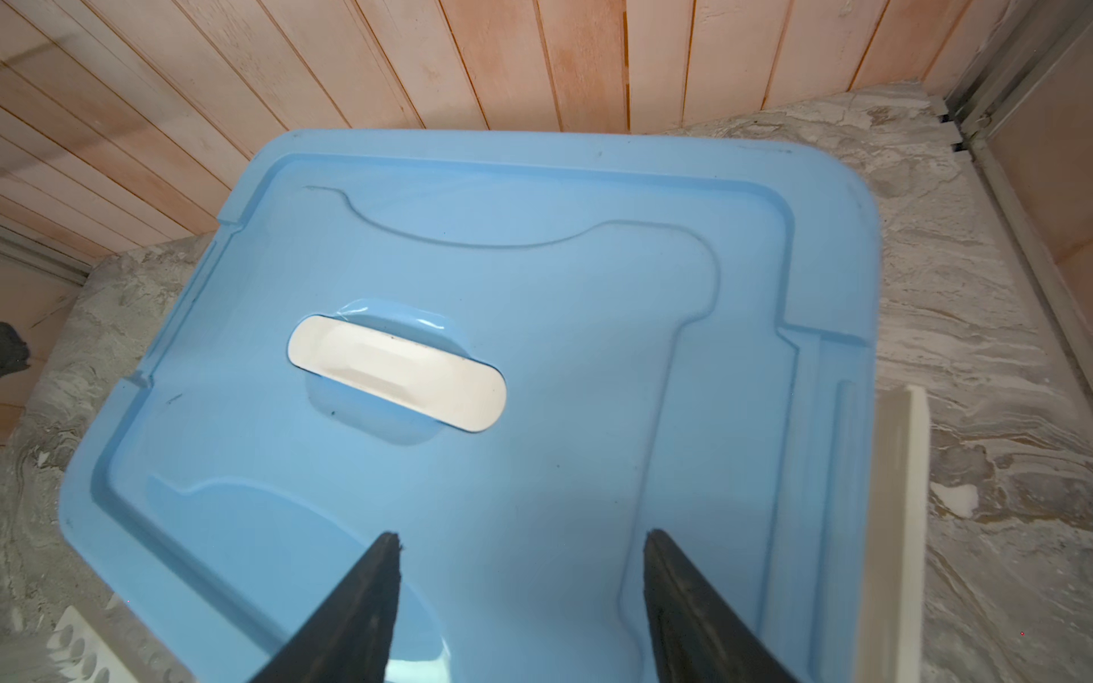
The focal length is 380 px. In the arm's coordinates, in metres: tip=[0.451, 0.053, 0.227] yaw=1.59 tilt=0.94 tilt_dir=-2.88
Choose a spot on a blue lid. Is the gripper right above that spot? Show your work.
Blue lid: at (658, 276)
Where the gripper would land: (544, 545)
Gap right in the image ≈ 0.047 m
Gap up in the image ≈ 0.083 m
Image right, in the arm's axes = (cos(yaw), sin(yaw)) = (cos(1.59), sin(1.59)) = (-0.019, 1.000)
Image up, in the arm's axes = (-sin(yaw), cos(yaw)) = (-1.000, -0.019)
Move = gap right × image right + gap up × image up = 0.047 × (-0.019, 1.000) + 0.083 × (-1.000, -0.019) = (-0.084, 0.045) m
Goal = tip + move = (0.451, 0.053) + (-0.084, 0.045) = (0.367, 0.098) m
Length of the move = √((-0.084)² + 0.045²) = 0.095 m
Lined up (within 0.02 m)? 0.095 ≥ 0.02, so no
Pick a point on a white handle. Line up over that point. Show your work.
White handle: at (423, 378)
Where the gripper would land: (544, 545)
Gap right in the image ≈ -0.047 m
Gap up in the image ≈ 0.056 m
Image right, in the arm's axes = (cos(yaw), sin(yaw)) = (cos(1.59), sin(1.59)) = (-0.019, 1.000)
Image up, in the arm's axes = (-sin(yaw), cos(yaw)) = (-1.000, -0.019)
Move = gap right × image right + gap up × image up = -0.047 × (-0.019, 1.000) + 0.056 × (-1.000, -0.019) = (-0.055, -0.048) m
Goal = tip + move = (0.451, 0.053) + (-0.055, -0.048) = (0.396, 0.005) m
Length of the move = √((-0.055)² + (-0.048)²) = 0.073 m
Lined up before moving (within 0.02 m)? 0.073 ≥ 0.02, so no
